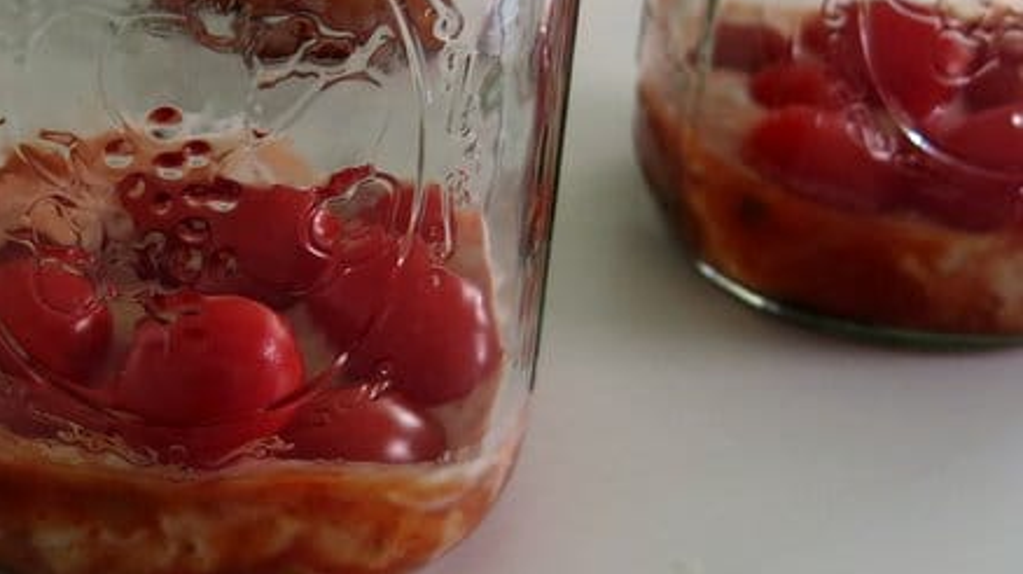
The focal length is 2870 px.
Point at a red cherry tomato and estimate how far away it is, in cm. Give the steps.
Pixel: (209, 374)
Opposite edges: (117, 404), (297, 346)
Size in the image = √((297 − 117)² + (404 − 346)²) = 189 px
Real size ≈ 2.5 cm
Depth = focal length × real size ÷ size in the image = 2870 × 2.5 ÷ 189 = 38.0 cm
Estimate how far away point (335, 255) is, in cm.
39.1
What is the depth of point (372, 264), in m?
0.391
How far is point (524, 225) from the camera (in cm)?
40.3
